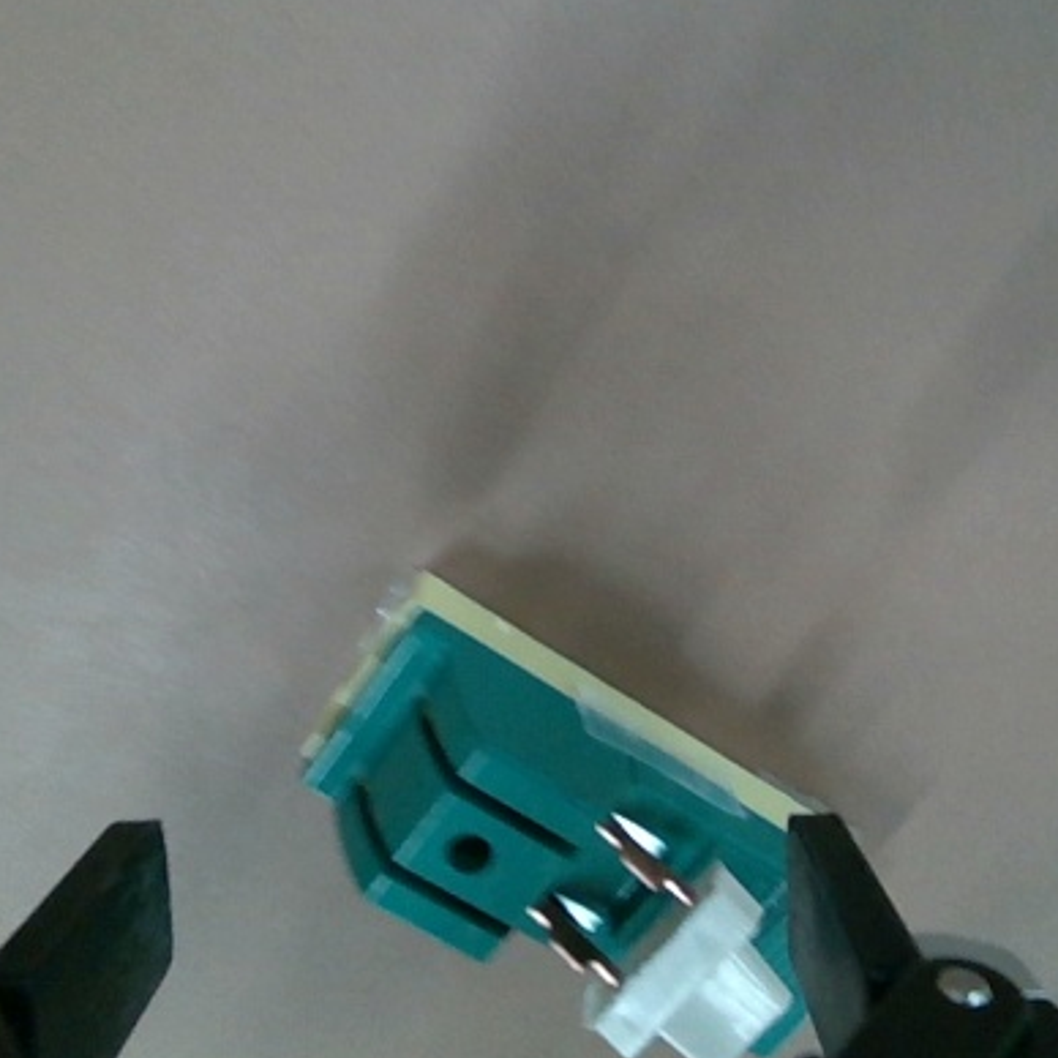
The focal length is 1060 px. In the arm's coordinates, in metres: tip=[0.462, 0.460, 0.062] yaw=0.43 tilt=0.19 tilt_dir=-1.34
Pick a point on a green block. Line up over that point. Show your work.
Green block: pixel (543, 819)
Spot straight below the gripper: (492, 744)
Offset right in the image: about 0.009 m
Offset up in the image: about -0.015 m
Image right, in the arm's axes = (cos(yaw), sin(yaw)) = (cos(0.43), sin(0.43)) = (0.909, 0.417)
Image up, in the arm's axes = (-sin(yaw), cos(yaw)) = (-0.417, 0.909)
Move = offset right * image right + offset up * image up = 0.009 * (0.909, 0.417) + (-0.015) * (-0.417, 0.909) = (0.014, -0.010) m
Target = tip + move = (0.462, 0.460) + (0.014, -0.010) = (0.476, 0.450) m
Distance to move = sqrt(0.014^2 + (-0.010)^2) = 0.017 m
Lined up before moving (within 0.02 m)? 0.017 < 0.02, so yes
